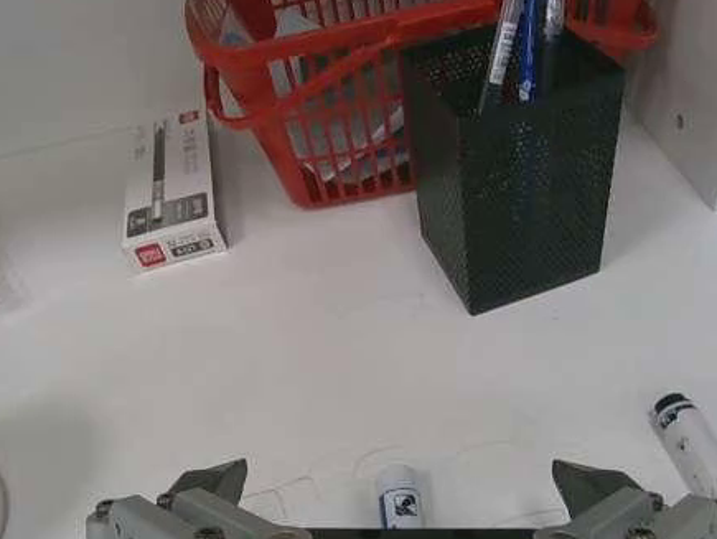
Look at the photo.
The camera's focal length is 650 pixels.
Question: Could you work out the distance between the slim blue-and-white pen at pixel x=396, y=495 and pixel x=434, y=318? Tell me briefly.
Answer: Estimated: 4.2 inches.

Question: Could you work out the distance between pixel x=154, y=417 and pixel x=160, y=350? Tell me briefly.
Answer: Estimated: 1.7 inches.

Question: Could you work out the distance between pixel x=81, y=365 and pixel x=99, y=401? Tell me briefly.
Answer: Estimated: 1.2 inches.

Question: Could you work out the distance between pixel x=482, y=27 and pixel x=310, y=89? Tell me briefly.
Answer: Estimated: 3.3 inches.

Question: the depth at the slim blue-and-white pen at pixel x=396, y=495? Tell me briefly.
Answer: About 9.5 inches from the camera.

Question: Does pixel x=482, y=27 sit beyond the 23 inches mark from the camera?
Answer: no

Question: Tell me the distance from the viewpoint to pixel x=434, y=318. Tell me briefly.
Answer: Depth: 12.7 inches.

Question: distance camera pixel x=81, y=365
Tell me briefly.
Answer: Approximately 13.5 inches.

